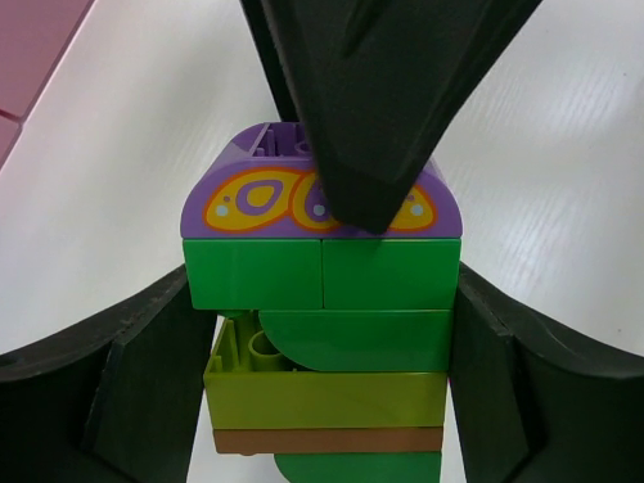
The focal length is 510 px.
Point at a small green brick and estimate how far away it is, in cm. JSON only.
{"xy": [235, 275], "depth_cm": 11.6}
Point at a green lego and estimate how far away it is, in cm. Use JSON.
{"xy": [336, 341], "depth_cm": 12.3}
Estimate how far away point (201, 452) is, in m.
0.30
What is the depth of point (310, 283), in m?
0.12
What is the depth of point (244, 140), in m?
0.13
